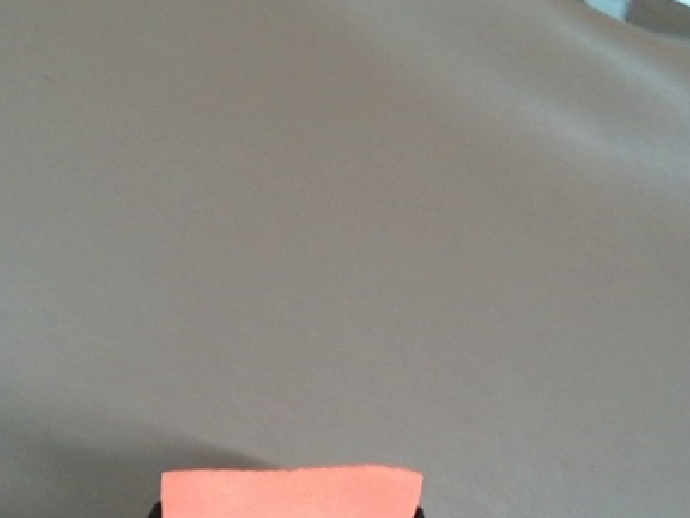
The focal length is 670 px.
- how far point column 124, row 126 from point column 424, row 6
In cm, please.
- 14.2 centimetres.
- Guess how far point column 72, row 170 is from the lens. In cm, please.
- 24.5 centimetres.
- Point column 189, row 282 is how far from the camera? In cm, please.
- 24.2 centimetres.
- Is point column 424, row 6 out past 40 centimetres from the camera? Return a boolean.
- False
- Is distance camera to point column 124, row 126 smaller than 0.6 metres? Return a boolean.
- True
